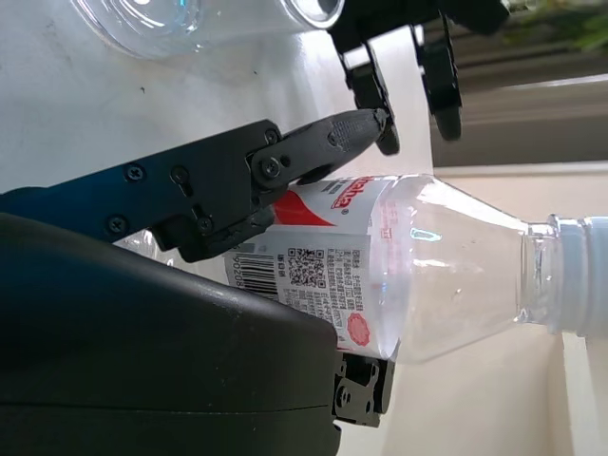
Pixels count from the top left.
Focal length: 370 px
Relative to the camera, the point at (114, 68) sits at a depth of 15 cm.
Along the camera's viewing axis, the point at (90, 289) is 5 cm out.
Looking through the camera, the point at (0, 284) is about 5 cm away.
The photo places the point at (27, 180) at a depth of 12 cm.
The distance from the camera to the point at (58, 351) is 5 cm.
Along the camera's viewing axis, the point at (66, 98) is 13 cm out.
